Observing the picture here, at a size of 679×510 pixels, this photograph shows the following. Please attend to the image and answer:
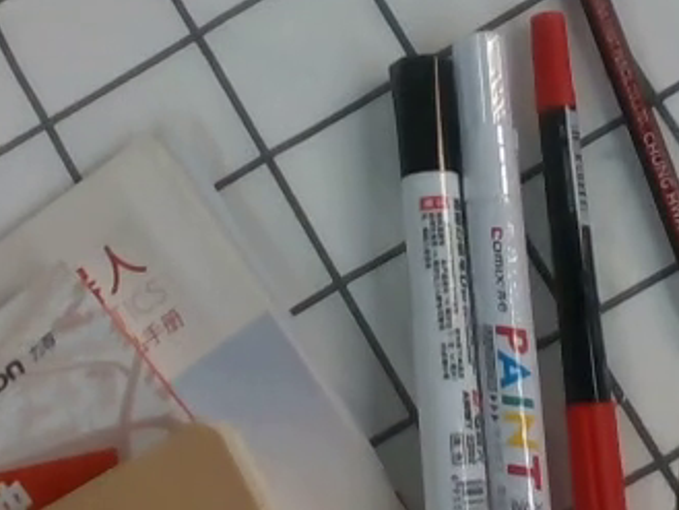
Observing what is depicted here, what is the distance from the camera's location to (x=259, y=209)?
33.4cm

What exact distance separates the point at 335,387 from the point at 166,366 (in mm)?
44

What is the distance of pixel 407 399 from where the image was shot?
32.3 centimetres

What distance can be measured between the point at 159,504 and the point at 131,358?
1.55 inches

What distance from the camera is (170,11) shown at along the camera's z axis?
344 millimetres

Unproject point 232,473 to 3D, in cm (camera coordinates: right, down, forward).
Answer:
(-2.5, 5.1, 28.9)

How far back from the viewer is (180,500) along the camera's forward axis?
0.289 meters

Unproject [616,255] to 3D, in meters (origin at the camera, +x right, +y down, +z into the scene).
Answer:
(0.071, 0.000, 0.321)

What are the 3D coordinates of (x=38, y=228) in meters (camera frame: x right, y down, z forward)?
(-0.080, -0.007, 0.333)

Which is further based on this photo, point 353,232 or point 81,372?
point 353,232

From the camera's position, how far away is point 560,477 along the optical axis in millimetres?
316

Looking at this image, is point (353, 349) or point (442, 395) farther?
point (353, 349)

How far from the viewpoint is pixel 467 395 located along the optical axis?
0.305m

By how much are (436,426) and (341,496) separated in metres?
0.034

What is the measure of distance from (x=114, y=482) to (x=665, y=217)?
150mm

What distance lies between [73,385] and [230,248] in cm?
5.4

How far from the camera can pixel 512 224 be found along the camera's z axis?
313 millimetres

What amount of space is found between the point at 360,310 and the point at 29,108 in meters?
0.108

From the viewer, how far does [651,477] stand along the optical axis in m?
0.314

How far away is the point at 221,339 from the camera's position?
325 millimetres
